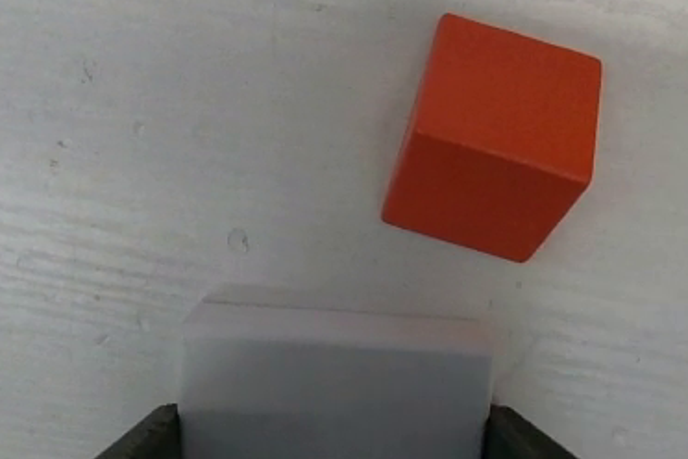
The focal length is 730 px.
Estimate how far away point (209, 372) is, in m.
0.135
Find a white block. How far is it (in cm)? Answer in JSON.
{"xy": [289, 389], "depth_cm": 13.5}
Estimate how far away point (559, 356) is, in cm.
14.4
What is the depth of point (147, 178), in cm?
13.8
